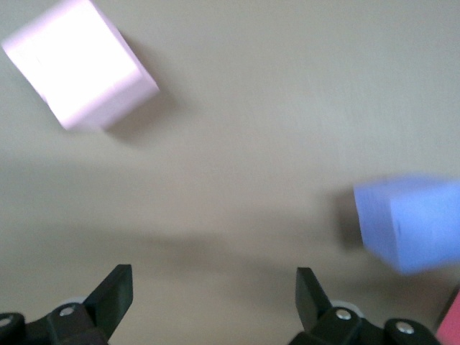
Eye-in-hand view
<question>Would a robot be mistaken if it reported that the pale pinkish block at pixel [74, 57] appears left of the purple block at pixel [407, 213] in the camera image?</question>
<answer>No</answer>
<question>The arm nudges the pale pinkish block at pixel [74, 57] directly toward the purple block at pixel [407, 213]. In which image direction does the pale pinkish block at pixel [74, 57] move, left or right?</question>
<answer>Right</answer>
